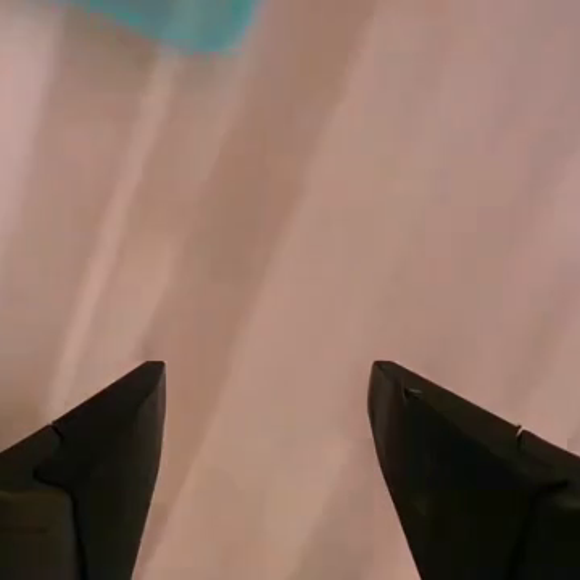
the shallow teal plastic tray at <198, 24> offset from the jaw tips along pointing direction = 19 centimetres
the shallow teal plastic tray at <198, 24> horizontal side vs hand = Left
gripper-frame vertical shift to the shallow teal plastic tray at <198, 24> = 9 centimetres up
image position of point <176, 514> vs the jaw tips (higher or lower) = Lower
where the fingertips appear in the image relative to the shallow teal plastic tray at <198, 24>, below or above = Below
